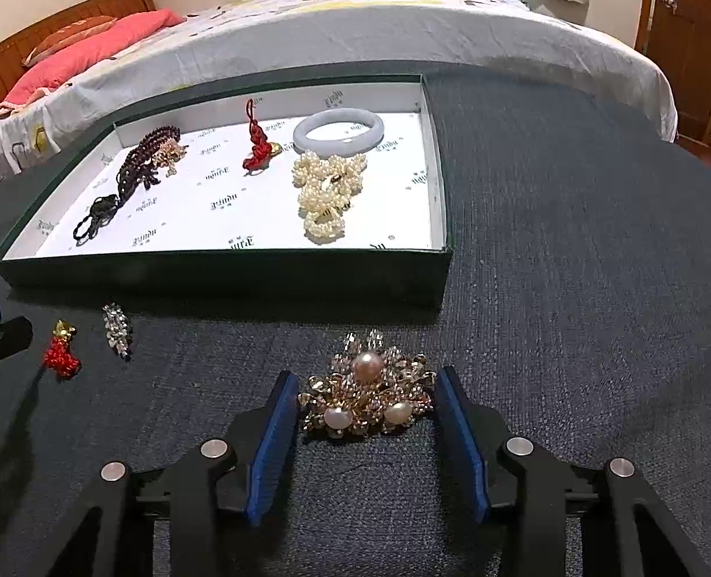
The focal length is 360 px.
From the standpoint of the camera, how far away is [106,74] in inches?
20.46

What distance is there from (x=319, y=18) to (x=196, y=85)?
231 mm

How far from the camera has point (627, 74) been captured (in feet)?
1.147

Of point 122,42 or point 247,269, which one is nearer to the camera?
point 247,269

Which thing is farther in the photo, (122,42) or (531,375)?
(122,42)

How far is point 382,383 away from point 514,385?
5.3 cm

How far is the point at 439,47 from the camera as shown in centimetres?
41.3

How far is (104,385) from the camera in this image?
140mm

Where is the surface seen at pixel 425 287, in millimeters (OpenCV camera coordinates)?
(28, 0, 140)

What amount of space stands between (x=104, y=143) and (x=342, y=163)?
0.924ft

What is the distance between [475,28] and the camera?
0.384m

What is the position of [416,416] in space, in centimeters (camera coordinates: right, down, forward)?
(2.2, 4.6, 12.1)

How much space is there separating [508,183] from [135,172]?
11.67 inches

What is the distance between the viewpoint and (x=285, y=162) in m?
0.241

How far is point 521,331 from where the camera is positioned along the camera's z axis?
14.1 centimetres

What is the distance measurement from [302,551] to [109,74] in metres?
0.853

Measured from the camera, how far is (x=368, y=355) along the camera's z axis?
0.121 metres

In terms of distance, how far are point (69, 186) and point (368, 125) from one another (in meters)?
0.289

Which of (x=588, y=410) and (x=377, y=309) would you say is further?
(x=377, y=309)

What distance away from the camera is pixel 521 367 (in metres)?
0.130

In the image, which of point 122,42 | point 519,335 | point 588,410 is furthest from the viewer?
point 122,42

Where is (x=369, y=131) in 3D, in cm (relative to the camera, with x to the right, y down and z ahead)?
(0.9, -11.2, 23.8)

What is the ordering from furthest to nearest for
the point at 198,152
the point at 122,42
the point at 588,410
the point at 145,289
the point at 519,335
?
the point at 122,42 > the point at 198,152 > the point at 145,289 > the point at 519,335 > the point at 588,410
